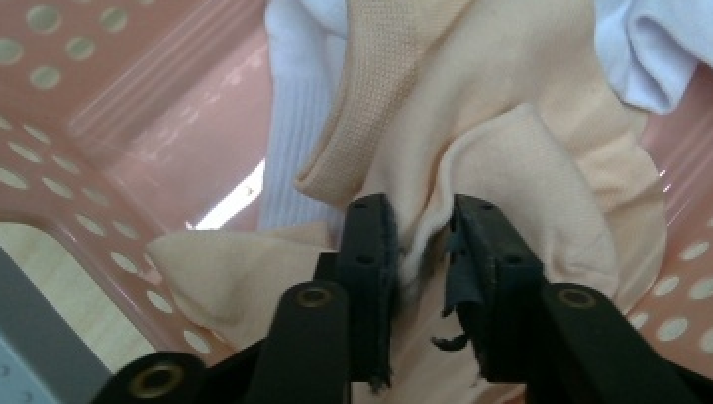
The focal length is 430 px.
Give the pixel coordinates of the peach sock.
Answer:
[517,161]

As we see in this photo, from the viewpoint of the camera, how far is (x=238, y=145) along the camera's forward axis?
6.50 inches

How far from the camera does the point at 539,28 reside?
11.5cm

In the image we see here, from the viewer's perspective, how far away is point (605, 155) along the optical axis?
0.13m

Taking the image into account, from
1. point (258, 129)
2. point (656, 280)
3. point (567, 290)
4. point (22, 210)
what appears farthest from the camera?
point (258, 129)

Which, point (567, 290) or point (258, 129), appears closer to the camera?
point (567, 290)

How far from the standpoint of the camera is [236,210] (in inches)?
6.31

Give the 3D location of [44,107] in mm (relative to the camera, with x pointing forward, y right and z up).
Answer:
(157, -109, 33)

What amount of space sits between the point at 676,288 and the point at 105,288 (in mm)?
159

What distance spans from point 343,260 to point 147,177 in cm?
11.6

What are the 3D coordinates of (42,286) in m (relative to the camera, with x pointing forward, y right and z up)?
(0.162, -0.114, -0.031)

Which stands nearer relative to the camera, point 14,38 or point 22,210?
point 22,210

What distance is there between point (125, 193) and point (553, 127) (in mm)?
147

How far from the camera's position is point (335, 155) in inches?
4.70

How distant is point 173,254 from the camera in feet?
0.40

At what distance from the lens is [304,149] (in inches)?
6.23

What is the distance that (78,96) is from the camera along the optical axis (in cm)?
16.4

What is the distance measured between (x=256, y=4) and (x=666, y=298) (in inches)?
7.05
